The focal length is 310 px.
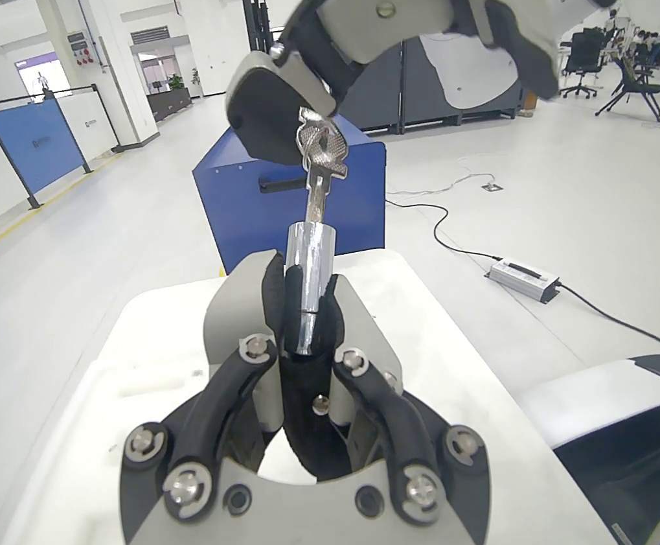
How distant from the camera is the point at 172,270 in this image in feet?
6.148

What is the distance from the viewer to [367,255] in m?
0.696

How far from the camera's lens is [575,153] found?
293.8cm

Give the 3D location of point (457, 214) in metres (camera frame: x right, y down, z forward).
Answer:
(0.865, -0.390, 2.170)

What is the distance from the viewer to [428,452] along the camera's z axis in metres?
0.067

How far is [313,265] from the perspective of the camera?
11.4cm

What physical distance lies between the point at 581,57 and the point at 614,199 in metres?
3.901

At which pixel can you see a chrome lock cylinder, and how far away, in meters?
(312, 259), 0.115 meters

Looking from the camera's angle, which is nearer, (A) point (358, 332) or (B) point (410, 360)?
(A) point (358, 332)

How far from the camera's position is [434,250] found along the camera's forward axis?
72.62 inches

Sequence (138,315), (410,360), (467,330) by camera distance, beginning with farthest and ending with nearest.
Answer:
(467,330), (138,315), (410,360)

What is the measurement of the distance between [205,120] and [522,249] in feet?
19.972

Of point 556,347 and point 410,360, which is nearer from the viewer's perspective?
point 410,360

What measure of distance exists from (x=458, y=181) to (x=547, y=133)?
178.4 cm

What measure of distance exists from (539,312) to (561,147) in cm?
260.8

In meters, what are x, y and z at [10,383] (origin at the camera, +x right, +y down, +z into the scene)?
(-1.435, 0.498, 1.195)

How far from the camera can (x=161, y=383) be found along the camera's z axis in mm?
405

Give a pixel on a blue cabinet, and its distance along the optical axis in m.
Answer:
(272,194), 0.669 m

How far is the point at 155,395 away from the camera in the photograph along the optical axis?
39.0 centimetres

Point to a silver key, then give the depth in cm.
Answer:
[320,154], 12.8 cm
